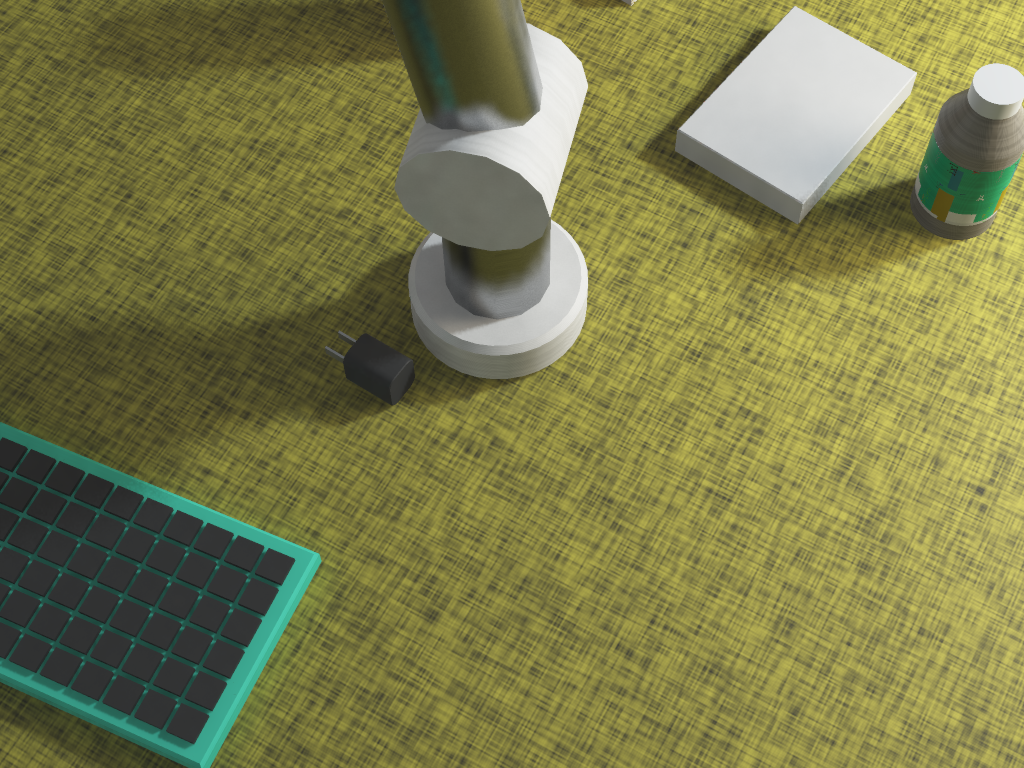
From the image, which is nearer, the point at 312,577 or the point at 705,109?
the point at 312,577

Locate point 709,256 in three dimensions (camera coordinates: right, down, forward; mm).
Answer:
(122, -78, 963)

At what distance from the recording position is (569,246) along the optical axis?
0.926 meters

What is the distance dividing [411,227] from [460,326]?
0.349ft

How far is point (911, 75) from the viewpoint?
1005mm

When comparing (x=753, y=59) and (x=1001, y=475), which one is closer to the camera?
(x=1001, y=475)

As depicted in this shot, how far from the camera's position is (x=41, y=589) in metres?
0.841

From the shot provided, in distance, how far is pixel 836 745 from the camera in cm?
81.1

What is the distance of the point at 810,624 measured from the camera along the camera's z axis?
33.21 inches

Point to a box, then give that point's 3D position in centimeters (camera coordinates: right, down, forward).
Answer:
(795, 113), at (17.9, -17.1, 99.0)

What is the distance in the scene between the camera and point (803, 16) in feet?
3.381

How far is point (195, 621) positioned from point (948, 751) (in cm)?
39.9

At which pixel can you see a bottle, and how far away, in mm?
(971,155), 899 mm

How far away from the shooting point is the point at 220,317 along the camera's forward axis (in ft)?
3.103

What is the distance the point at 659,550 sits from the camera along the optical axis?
0.866 meters

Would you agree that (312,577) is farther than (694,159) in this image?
No

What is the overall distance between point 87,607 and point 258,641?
0.309ft

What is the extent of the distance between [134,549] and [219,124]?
12.17 inches

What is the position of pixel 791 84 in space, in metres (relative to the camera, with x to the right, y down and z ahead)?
(0.179, -0.192, 1.002)
